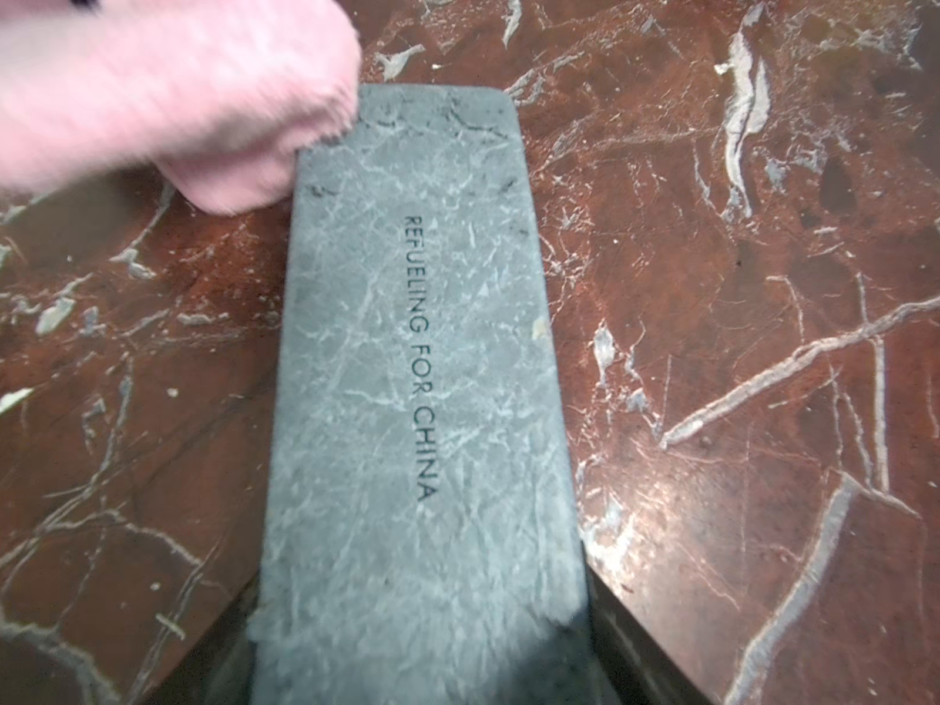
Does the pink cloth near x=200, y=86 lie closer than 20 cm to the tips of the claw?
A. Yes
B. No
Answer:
A
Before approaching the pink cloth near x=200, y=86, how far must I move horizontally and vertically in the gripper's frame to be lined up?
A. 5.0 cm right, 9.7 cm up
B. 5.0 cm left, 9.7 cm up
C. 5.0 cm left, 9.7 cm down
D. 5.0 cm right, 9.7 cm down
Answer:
B
